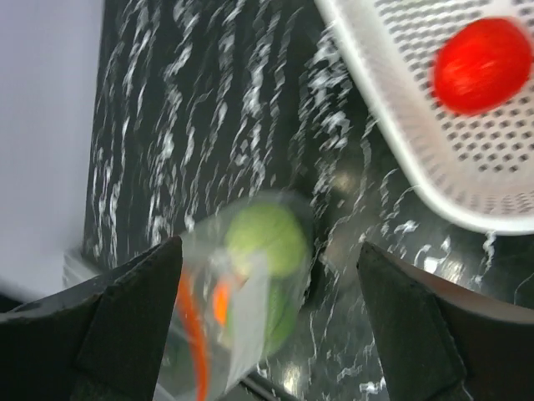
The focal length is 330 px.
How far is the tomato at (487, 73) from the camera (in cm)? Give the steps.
True size: about 7.0 cm
Opposite edges: (455, 34), (508, 99)
Apparent size = sqrt((508 - 455)^2 + (99 - 34)^2) = 84 px
Depth = focal length * true size / apparent size = 330 * 7.0 / 84 = 27.5 cm
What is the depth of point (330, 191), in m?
0.412
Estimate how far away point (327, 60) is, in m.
0.399
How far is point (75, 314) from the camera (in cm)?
7.0
